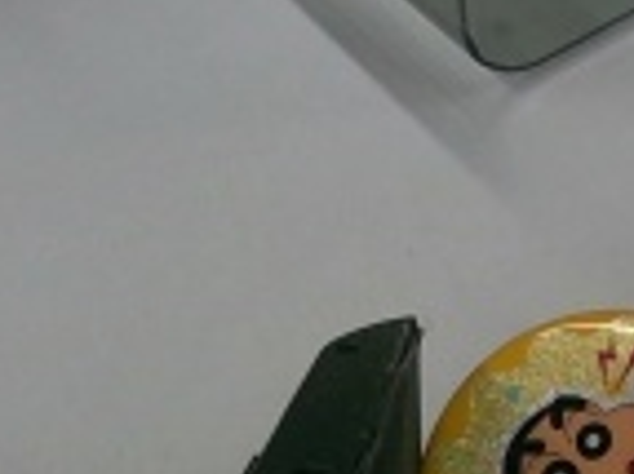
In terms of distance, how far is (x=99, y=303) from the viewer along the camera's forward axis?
0.159 meters

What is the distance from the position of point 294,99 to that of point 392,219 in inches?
1.37

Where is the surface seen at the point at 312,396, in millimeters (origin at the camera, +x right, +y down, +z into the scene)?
(0, 14, 85)

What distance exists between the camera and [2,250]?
171mm

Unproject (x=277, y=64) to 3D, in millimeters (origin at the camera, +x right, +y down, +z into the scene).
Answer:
(-6, -32, 189)

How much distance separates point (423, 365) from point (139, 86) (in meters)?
0.084

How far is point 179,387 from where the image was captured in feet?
0.478

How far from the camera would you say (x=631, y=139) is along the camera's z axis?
0.159m

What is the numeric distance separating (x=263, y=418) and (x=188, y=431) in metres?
0.011

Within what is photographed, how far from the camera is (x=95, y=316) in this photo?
0.157 m

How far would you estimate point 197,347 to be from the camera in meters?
0.150

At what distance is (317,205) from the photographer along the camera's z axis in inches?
6.44

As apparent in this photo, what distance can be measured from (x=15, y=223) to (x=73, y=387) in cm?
3.7

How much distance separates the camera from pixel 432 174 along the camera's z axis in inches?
6.42

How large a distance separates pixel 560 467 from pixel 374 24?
124 millimetres

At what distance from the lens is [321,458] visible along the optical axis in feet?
0.241

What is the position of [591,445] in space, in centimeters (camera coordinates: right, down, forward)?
(2.5, 1.9, 8.3)
